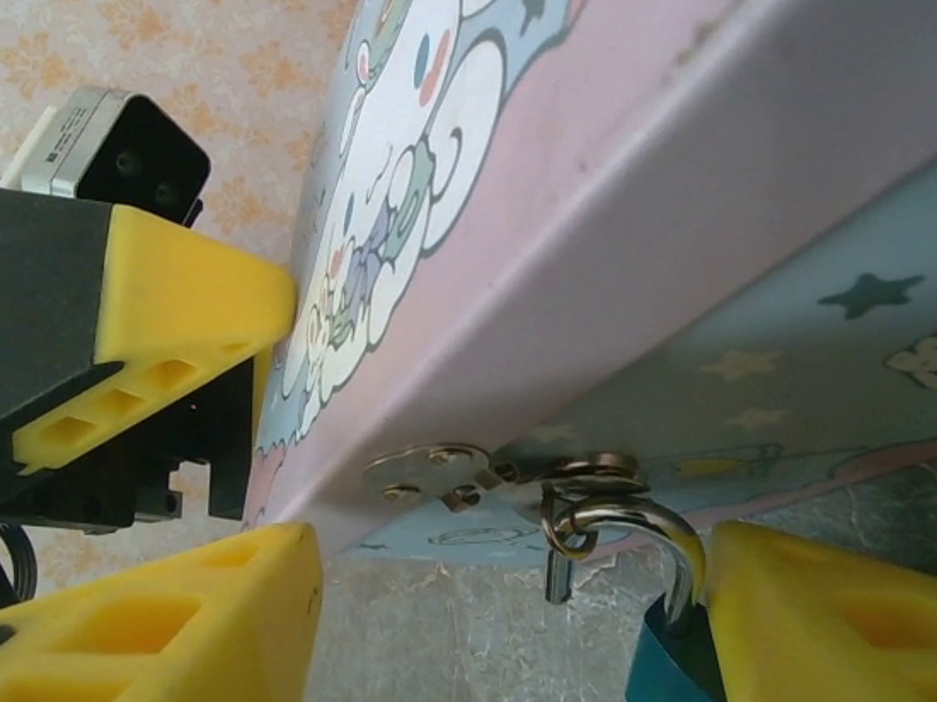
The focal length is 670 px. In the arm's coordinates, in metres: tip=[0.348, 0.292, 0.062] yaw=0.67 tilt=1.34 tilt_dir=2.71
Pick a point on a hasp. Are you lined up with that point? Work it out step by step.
Hasp: at (471, 471)
Going straight down, the gripper lands at: (557, 558)
Error right in the picture ≈ 0.012 m (as if seen from straight overhead; perspective puts the point's pixel left of the landing spot)
Error up in the picture ≈ 0.006 m
Picture right, in the arm's axes = (cos(yaw), sin(yaw)) = (cos(0.67), sin(0.67)) = (0.784, 0.621)
Picture up, in the arm's axes = (-sin(yaw), cos(yaw)) = (-0.621, 0.784)
Move = error right * picture right + error up * picture up = 0.012 * (0.784, 0.621) + 0.006 * (-0.621, 0.784) = (0.006, 0.012) m
Target = tip + move = (0.348, 0.292) + (0.006, 0.012) = (0.354, 0.304) m
Length of the move = sqrt(0.006^2 + 0.012^2) = 0.013 m
Lined up (within 0.02 m)? 0.013 < 0.02, so yes
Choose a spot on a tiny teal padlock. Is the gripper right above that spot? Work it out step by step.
Tiny teal padlock: at (661, 680)
Going straight down, the gripper lands at: (557, 558)
Error right in the picture ≈ -0.003 m
Error up in the picture ≈ -0.015 m
Picture right, in the arm's axes = (cos(yaw), sin(yaw)) = (cos(0.67), sin(0.67)) = (0.784, 0.621)
Picture up, in the arm's axes = (-sin(yaw), cos(yaw)) = (-0.621, 0.784)
Move = error right * picture right + error up * picture up = -0.003 * (0.784, 0.621) + (-0.015) * (-0.621, 0.784) = (0.007, -0.014) m
Target = tip + move = (0.348, 0.292) + (0.007, -0.014) = (0.355, 0.278) m
Length of the move = sqrt(0.007^2 + (-0.014)^2) = 0.016 m
Lined up (within 0.02 m)? 0.016 < 0.02, so yes
